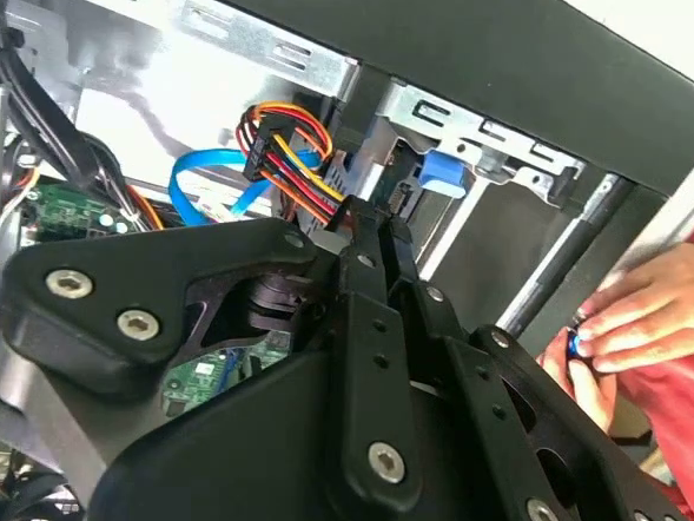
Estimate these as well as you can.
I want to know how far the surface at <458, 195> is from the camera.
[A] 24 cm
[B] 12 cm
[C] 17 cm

C

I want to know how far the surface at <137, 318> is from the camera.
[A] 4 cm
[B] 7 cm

B

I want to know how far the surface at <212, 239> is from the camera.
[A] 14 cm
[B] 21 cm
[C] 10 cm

C

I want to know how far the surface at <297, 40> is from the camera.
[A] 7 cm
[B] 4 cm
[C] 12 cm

C

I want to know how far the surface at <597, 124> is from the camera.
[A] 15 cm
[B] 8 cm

A

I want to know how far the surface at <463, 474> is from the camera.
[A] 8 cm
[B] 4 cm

A

